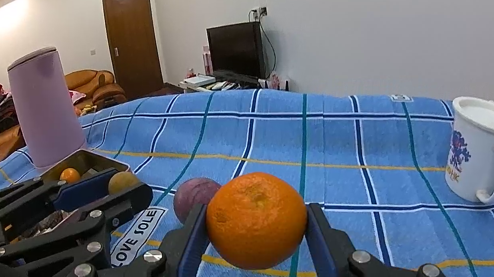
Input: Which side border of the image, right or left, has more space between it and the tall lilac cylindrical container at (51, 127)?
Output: right
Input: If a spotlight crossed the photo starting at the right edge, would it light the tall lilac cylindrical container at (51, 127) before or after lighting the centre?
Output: after
